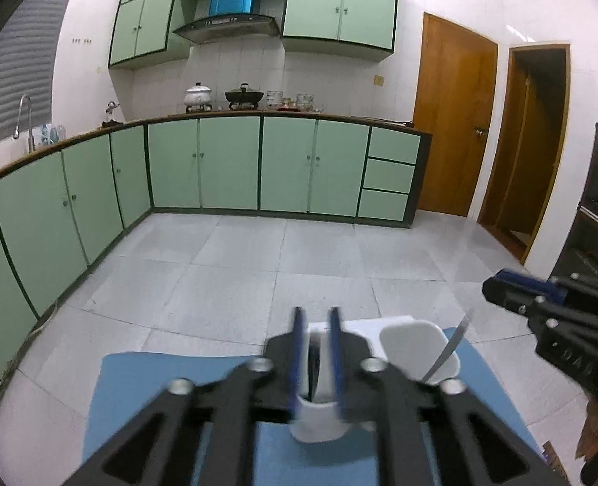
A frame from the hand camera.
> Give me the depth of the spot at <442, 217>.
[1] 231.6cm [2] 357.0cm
[1] 231.6cm
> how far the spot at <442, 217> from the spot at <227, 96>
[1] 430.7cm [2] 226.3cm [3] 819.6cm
[2] 226.3cm
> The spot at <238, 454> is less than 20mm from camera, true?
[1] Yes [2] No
[2] No
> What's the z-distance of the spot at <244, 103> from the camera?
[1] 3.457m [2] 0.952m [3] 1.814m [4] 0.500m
[3] 1.814m
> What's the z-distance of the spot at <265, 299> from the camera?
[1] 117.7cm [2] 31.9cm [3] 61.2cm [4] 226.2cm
[1] 117.7cm
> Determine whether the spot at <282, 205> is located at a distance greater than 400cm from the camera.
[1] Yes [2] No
[2] No
